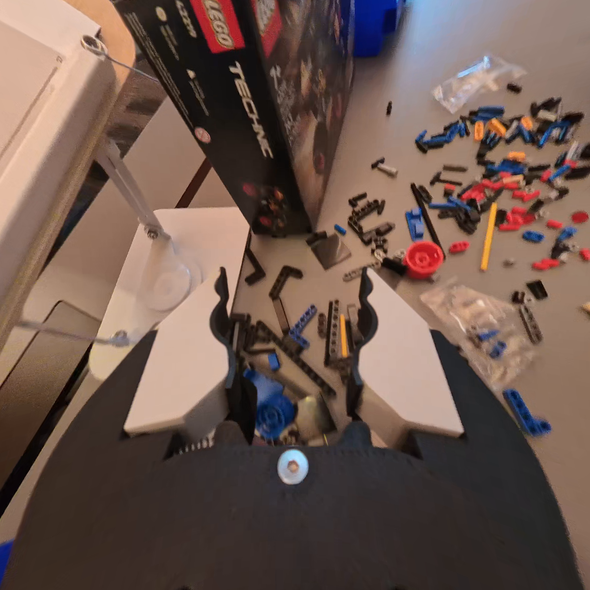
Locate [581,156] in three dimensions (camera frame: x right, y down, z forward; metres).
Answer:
(0.279, -0.135, 0.241)

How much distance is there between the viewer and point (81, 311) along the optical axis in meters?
0.327

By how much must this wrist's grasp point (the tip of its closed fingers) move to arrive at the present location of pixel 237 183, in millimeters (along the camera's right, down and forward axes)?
(-51, -84, 68)

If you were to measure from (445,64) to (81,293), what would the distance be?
1.862ft

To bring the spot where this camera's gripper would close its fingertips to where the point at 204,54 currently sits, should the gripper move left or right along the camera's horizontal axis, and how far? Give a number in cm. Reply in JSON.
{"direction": "left", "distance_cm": 5.0}

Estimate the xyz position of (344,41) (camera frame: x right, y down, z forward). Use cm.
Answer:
(5.2, -27.0, 26.4)

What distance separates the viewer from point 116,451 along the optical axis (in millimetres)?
55

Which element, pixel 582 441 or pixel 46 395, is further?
pixel 46 395

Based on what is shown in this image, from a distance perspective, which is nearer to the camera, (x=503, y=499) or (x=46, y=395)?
(x=503, y=499)

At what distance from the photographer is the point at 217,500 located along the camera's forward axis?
45 mm

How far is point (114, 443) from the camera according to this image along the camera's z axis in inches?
2.23

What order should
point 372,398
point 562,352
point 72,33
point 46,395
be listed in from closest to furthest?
point 372,398 < point 72,33 < point 562,352 < point 46,395

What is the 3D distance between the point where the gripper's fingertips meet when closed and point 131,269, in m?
0.275

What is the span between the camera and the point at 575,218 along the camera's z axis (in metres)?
0.224

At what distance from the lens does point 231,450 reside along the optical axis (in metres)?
0.052

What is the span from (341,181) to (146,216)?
0.233 meters

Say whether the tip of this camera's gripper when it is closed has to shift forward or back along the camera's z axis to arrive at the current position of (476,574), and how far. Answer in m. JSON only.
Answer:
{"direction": "back", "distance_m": 0.114}

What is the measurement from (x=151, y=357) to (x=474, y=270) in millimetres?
268

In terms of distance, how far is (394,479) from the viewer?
1.86 inches

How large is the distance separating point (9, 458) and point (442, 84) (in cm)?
66.8

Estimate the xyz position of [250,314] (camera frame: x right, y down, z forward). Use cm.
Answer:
(-4.9, 2.1, 27.0)

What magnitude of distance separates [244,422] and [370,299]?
17.5 cm

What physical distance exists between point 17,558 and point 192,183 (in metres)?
0.392

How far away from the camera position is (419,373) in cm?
7.3

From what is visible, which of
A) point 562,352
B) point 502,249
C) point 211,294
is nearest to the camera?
point 211,294

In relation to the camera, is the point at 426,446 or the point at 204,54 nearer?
the point at 426,446

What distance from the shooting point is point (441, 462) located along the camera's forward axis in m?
0.053
